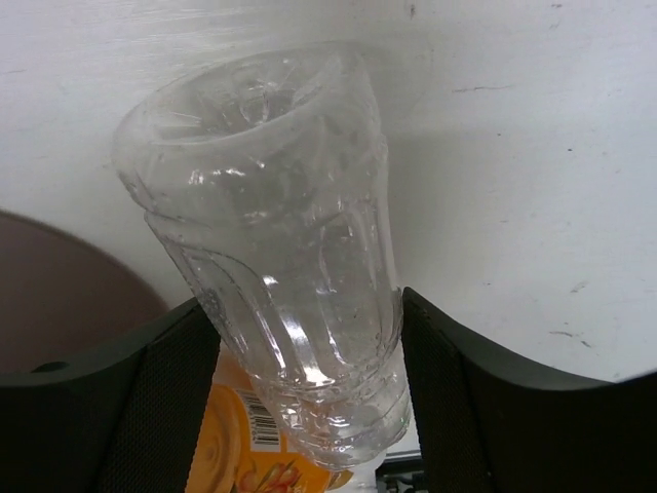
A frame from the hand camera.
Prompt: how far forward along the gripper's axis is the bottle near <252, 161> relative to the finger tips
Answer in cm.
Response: 0.5cm or so.

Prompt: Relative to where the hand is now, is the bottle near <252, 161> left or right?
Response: Looks like left.

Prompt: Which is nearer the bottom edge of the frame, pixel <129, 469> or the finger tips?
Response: Pixel <129, 469> is nearer the bottom of the frame than the finger tips.

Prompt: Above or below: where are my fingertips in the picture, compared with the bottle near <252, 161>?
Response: The fingertips appear below the bottle near <252, 161> in the picture.

